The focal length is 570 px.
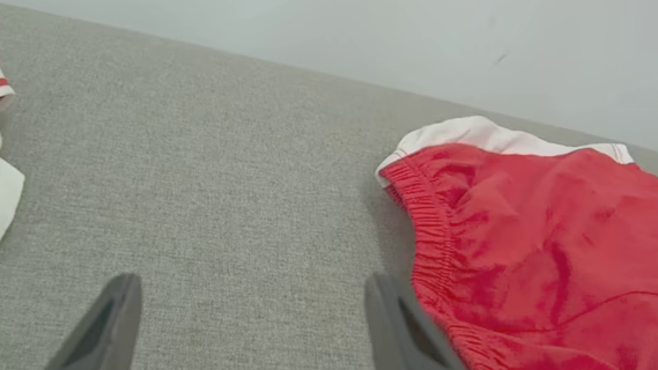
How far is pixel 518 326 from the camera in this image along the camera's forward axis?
26.0cm

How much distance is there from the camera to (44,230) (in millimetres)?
227

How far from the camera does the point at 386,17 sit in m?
0.63

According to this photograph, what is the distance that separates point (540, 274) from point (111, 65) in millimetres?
280

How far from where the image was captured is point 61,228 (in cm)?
23.1

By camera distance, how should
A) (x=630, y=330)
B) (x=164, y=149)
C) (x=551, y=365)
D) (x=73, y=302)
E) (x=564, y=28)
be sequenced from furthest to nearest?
(x=564, y=28), (x=164, y=149), (x=630, y=330), (x=551, y=365), (x=73, y=302)

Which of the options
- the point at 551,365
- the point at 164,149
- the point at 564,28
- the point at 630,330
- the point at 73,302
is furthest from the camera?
the point at 564,28

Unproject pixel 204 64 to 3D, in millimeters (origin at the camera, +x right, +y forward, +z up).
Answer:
(-89, 400, 86)

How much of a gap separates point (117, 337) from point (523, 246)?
22.7 centimetres

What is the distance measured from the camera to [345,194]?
1.030 ft

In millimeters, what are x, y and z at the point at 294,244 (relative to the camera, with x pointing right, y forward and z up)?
(-17, 269, -28)

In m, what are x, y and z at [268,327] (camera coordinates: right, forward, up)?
(-0.025, 0.228, -0.059)

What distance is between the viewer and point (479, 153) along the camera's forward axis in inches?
12.82

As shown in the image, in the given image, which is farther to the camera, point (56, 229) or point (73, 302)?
point (56, 229)

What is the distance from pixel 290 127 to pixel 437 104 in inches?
6.50

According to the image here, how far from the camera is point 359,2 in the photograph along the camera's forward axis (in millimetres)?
613

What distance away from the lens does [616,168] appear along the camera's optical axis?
438 millimetres

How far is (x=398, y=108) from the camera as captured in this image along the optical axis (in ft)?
1.45

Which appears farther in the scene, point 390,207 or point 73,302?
point 390,207

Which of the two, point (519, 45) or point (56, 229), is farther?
point (519, 45)

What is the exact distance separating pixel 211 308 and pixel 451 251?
11.0 centimetres

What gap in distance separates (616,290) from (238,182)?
0.19 meters

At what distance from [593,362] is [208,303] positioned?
0.519ft
